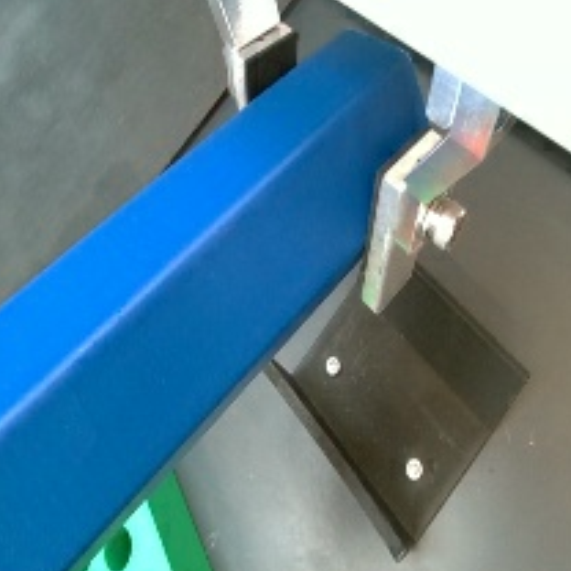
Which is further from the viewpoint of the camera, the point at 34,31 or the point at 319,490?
the point at 34,31

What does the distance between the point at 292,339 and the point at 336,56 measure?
8.38 inches

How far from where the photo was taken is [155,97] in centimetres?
40.7

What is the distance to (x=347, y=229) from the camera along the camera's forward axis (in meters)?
0.13

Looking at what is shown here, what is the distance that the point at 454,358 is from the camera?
0.27 meters

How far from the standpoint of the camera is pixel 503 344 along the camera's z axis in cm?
28.1

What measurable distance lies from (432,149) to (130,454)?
0.10m

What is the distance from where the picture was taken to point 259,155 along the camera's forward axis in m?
0.12

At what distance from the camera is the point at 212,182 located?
0.380 feet

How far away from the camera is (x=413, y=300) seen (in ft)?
0.94

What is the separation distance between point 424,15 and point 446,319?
8.43 inches

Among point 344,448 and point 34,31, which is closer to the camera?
point 344,448

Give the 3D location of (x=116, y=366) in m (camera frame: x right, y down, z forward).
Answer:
(-0.038, 0.014, 0.098)

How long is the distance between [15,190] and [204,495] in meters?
0.27

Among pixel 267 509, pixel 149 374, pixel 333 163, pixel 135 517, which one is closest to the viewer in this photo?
pixel 149 374

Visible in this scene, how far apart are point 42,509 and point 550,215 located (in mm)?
320

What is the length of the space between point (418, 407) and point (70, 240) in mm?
332

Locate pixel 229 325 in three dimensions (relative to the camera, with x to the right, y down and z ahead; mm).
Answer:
(-15, 8, 113)

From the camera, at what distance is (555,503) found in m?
0.25

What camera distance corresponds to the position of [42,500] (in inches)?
3.68

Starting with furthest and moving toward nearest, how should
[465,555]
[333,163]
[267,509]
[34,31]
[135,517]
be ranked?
[34,31], [267,509], [135,517], [465,555], [333,163]

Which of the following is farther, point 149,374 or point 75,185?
point 75,185

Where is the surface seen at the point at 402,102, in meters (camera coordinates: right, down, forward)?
(0.037, -0.043, 0.135)
